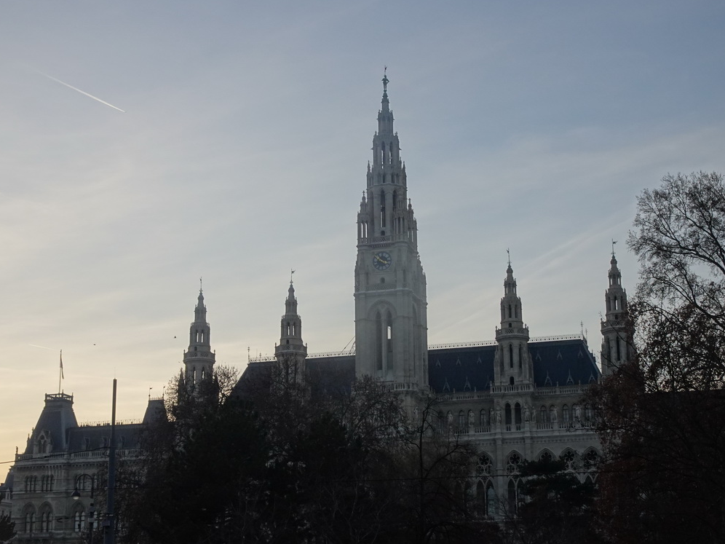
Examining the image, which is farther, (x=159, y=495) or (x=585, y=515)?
(x=585, y=515)

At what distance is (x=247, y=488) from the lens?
156ft

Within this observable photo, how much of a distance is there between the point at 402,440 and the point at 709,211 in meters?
38.5

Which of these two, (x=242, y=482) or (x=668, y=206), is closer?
(x=668, y=206)

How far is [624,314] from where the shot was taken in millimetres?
37469

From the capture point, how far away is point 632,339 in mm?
38063

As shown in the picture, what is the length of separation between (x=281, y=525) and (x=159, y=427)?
86.8 feet

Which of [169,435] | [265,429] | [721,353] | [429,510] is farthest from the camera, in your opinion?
[169,435]

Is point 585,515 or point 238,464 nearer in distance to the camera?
point 238,464

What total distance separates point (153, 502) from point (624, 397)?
80.6 ft

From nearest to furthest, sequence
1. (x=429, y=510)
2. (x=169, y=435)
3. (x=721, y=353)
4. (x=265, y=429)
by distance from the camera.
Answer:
1. (x=721, y=353)
2. (x=429, y=510)
3. (x=265, y=429)
4. (x=169, y=435)

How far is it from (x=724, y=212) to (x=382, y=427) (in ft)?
114

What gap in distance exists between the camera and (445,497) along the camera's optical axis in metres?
42.2

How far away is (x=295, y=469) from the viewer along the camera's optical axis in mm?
50816

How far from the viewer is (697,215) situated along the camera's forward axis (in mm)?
36156

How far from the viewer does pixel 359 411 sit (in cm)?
6957

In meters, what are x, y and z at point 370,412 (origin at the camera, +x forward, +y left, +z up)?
(71.07, -0.56, -9.37)

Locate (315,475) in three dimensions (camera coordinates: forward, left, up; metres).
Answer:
(49.25, 2.17, -9.39)

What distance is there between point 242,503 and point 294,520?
2876 millimetres

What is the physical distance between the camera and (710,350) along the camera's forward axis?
3213 cm

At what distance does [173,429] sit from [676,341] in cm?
3993

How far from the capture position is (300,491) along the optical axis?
49.2 meters

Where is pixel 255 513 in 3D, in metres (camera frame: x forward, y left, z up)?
(46.44, 4.68, -10.50)
